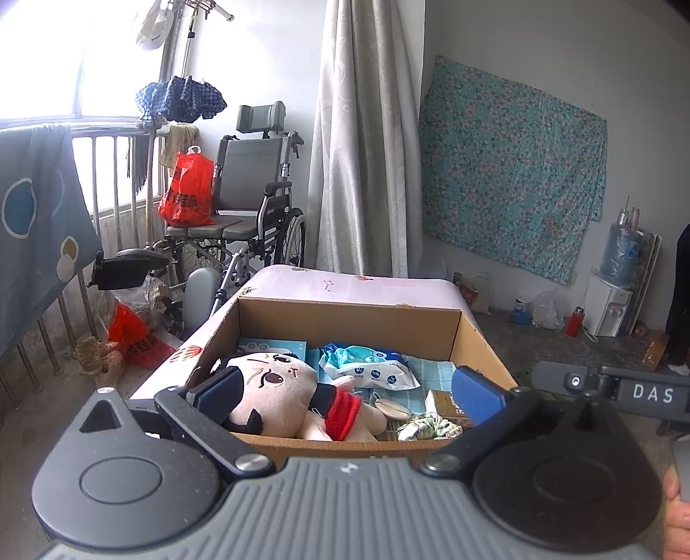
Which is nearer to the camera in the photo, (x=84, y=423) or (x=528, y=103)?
(x=84, y=423)

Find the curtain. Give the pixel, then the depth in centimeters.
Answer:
[367,138], 123.1 centimeters

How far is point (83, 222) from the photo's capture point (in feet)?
3.773

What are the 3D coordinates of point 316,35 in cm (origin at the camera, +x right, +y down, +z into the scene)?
(-20.8, -184.7, 175.6)

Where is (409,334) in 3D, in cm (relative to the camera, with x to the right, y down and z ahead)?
(11.4, 7.5, 56.2)

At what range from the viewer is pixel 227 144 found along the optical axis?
6.167 ft

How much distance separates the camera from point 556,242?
208.2 cm

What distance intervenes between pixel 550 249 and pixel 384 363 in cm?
230.9

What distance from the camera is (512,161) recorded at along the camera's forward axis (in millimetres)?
1950

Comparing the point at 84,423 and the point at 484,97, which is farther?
the point at 484,97

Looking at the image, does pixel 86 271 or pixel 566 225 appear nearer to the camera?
pixel 86 271

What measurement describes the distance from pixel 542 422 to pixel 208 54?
114.16 inches

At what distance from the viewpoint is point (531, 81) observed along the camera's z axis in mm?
1676

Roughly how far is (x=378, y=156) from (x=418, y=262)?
0.537m

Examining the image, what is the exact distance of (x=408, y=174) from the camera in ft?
4.305

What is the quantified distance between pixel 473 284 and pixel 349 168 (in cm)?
161.1

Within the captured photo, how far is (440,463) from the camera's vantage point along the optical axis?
59 millimetres

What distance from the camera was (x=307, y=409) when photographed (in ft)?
1.014
